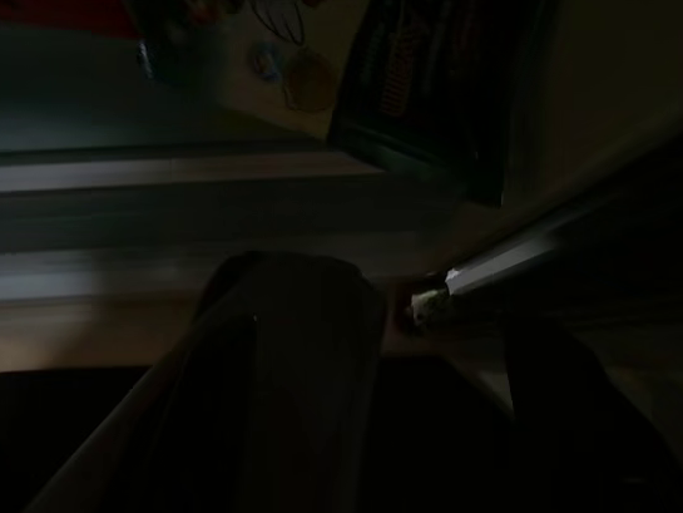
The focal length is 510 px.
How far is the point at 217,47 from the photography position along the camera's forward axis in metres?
0.173

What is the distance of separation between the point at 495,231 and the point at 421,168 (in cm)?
9.6

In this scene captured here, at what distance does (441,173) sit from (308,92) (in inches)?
2.32

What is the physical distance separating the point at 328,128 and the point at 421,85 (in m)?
0.037

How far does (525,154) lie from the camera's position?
0.640 feet

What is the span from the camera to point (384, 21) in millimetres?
171

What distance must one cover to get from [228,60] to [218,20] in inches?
0.54

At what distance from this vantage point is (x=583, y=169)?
0.170 metres

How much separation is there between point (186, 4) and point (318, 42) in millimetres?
45

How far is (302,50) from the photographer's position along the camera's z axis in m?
0.174

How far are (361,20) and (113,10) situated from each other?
0.291ft

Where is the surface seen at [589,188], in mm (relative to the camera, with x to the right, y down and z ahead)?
(88, -24, 180)

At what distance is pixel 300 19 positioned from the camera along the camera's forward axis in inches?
6.61

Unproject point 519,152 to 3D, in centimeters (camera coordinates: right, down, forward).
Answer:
(7.0, -4.1, 19.9)

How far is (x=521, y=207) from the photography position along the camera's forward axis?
21.7 centimetres

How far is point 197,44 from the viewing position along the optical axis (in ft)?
0.569

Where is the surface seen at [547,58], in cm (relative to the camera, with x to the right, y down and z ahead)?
(6.8, -6.6, 16.8)

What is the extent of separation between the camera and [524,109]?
0.611 feet
